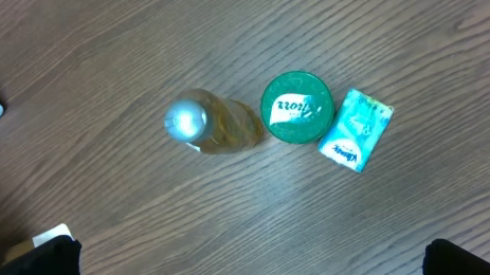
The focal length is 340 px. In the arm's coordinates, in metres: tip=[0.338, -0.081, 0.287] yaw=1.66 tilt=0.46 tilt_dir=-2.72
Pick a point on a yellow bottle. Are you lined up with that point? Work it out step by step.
Yellow bottle: at (211, 122)
Spot straight below the gripper: (303, 163)
Gap right in the picture: about -0.058 m
Gap up in the picture: about 0.041 m
Picture right, in the arm's axes = (cos(yaw), sin(yaw)) = (cos(1.66), sin(1.66)) = (-0.089, 0.996)
Picture up, in the arm's axes = (-sin(yaw), cos(yaw)) = (-0.996, -0.089)
Move = gap right * picture right + gap up * picture up = -0.058 * (-0.089, 0.996) + 0.041 * (-0.996, -0.089) = (-0.036, -0.061) m
New position = tip + move = (0.338, -0.081) + (-0.036, -0.061) = (0.302, -0.142) m
Distance to move = sqrt((-0.036)^2 + (-0.061)^2) = 0.071 m
Lined up (within 0.02 m)? 0.071 >= 0.02, so no
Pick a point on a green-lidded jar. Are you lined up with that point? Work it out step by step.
Green-lidded jar: at (297, 104)
Spot straight below the gripper: (303, 163)
Gap right in the picture: about -0.002 m
Gap up in the picture: about 0.058 m
Picture right, in the arm's axes = (cos(yaw), sin(yaw)) = (cos(1.66), sin(1.66)) = (-0.089, 0.996)
Picture up, in the arm's axes = (-sin(yaw), cos(yaw)) = (-0.996, -0.089)
Move = gap right * picture right + gap up * picture up = -0.002 * (-0.089, 0.996) + 0.058 * (-0.996, -0.089) = (-0.058, -0.007) m
New position = tip + move = (0.338, -0.081) + (-0.058, -0.007) = (0.280, -0.088) m
Distance to move = sqrt((-0.058)^2 + (-0.007)^2) = 0.058 m
Lined up (within 0.02 m)? 0.058 >= 0.02, so no
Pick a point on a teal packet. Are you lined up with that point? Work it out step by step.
Teal packet: at (349, 141)
Spot straight below the gripper: (303, 163)
Gap right in the picture: about 0.047 m
Gap up in the picture: about 0.026 m
Picture right, in the arm's axes = (cos(yaw), sin(yaw)) = (cos(1.66), sin(1.66)) = (-0.089, 0.996)
Picture up, in the arm's axes = (-sin(yaw), cos(yaw)) = (-0.996, -0.089)
Move = gap right * picture right + gap up * picture up = 0.047 * (-0.089, 0.996) + 0.026 * (-0.996, -0.089) = (-0.030, 0.044) m
New position = tip + move = (0.338, -0.081) + (-0.030, 0.044) = (0.308, -0.037) m
Distance to move = sqrt((-0.030)^2 + 0.044^2) = 0.053 m
Lined up (within 0.02 m)? 0.053 >= 0.02, so no
